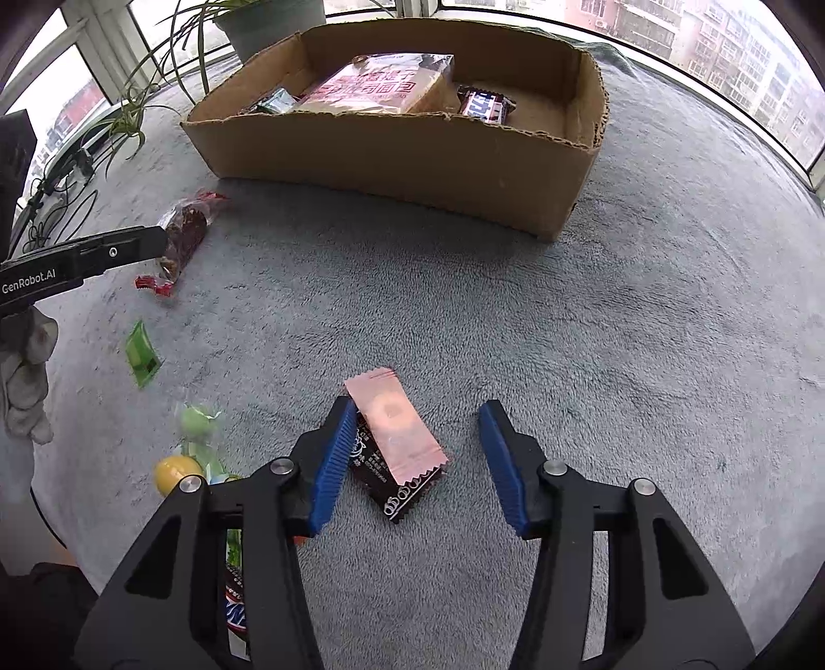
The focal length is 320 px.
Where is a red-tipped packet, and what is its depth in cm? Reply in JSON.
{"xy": [411, 452], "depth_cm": 11.0}
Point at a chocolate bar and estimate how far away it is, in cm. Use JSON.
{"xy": [367, 466], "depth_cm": 11.1}
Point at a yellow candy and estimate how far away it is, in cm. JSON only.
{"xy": [173, 468], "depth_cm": 10.8}
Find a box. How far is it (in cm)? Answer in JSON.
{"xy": [520, 175], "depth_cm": 11.8}
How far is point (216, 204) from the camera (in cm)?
17.9
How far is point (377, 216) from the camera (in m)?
0.165
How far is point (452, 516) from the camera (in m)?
0.109
